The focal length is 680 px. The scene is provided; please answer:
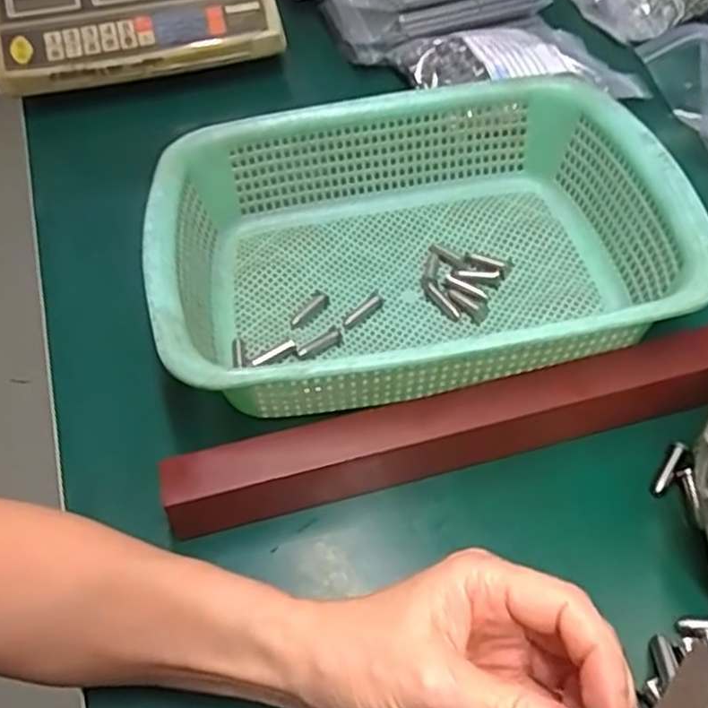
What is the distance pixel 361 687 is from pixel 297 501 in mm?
130

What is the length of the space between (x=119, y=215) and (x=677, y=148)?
0.451 meters

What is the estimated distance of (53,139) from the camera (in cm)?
56.5

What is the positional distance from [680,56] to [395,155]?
0.836ft

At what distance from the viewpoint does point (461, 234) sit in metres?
0.483

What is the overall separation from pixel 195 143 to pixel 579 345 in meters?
0.271

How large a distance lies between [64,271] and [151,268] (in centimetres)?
15.8

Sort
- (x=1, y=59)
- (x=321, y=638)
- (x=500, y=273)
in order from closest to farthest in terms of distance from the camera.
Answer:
(x=321, y=638) < (x=500, y=273) < (x=1, y=59)

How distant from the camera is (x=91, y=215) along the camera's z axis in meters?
0.503

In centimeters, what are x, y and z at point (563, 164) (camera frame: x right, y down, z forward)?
(14.5, -13.1, 47.5)

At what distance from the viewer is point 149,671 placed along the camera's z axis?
275 mm

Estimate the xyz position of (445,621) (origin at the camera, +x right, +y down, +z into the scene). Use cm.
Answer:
(3.2, 9.2, 23.8)

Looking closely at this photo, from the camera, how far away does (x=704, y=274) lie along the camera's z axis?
33.9 centimetres

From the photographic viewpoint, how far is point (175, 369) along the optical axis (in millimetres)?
321

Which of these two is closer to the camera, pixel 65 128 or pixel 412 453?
pixel 412 453

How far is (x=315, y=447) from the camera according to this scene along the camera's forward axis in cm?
33.6

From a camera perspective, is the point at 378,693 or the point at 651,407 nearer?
the point at 378,693

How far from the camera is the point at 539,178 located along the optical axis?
1.619ft

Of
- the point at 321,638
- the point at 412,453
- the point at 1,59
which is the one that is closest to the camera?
the point at 321,638

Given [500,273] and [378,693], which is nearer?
[378,693]

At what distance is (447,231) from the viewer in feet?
1.591

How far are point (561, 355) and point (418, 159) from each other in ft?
0.636

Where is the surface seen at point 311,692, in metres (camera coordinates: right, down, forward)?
(-0.015, 0.119, 0.241)
